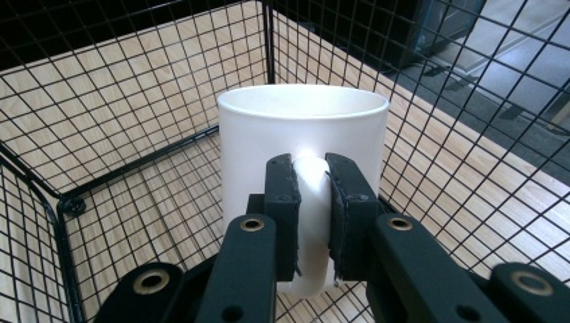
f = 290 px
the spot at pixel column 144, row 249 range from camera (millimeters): 201
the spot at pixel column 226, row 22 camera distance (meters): 0.43
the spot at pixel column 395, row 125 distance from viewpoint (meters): 0.28
